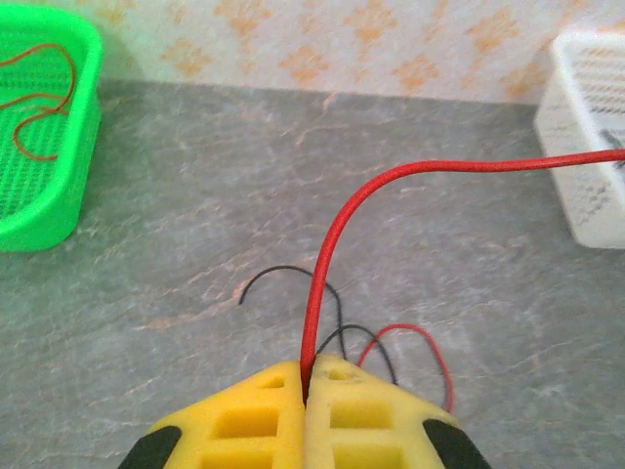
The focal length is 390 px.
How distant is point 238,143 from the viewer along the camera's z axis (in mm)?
455

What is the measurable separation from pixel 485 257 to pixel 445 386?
14.7 cm

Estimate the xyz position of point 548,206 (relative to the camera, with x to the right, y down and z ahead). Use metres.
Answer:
(0.286, -0.034, 0.453)

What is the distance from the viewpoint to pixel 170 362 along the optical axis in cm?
34.0

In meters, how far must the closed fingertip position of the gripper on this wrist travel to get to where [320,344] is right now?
0.273

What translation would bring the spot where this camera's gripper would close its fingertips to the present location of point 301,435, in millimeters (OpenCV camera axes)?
(-2, -4, -34)

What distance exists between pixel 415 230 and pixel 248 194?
7.40 inches

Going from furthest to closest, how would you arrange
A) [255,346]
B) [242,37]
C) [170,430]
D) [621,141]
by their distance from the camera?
[621,141] > [242,37] > [255,346] > [170,430]

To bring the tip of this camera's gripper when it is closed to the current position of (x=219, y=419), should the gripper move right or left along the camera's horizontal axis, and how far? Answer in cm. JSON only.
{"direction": "left", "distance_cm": 1.6}

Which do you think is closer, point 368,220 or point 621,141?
point 368,220

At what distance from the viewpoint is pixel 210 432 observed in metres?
0.061

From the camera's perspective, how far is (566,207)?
0.440m

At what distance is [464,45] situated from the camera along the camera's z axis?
1.484 feet

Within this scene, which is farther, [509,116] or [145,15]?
[509,116]

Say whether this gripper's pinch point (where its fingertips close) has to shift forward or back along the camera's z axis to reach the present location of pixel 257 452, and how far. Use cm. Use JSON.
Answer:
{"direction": "back", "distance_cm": 3.5}

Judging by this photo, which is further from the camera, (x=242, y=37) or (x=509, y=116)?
(x=509, y=116)

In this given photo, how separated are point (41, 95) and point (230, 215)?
10.78 inches

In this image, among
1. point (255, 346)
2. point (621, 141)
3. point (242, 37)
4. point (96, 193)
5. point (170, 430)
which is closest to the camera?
point (170, 430)

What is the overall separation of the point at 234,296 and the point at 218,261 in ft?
0.135

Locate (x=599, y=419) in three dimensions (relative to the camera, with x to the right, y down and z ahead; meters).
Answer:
(0.267, 0.169, 0.349)

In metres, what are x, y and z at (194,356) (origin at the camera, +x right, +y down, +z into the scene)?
(-0.102, 0.109, 0.344)

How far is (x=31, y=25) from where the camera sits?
15.39 inches

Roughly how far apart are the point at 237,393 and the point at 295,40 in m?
0.451

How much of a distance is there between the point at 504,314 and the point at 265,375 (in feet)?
1.228

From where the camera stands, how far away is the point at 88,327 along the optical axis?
34.7 cm

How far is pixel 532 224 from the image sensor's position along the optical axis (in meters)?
0.439

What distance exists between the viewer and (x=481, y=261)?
41.2 centimetres
